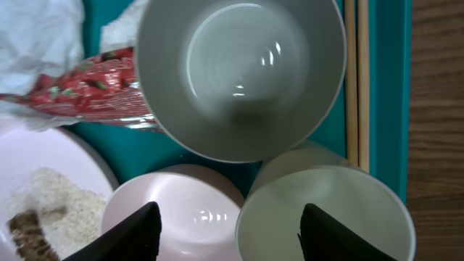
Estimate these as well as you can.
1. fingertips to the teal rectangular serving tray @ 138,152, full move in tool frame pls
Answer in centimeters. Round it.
8 cm to the left, 3 cm down, 11 cm forward
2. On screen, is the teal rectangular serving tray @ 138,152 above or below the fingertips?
Above
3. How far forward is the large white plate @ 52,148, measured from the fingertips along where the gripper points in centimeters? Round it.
12 cm
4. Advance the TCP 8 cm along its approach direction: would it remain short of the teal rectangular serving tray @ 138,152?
Yep
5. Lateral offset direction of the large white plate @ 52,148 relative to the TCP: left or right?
Left
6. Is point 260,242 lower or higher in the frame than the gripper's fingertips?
Lower
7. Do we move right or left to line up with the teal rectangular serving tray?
Left
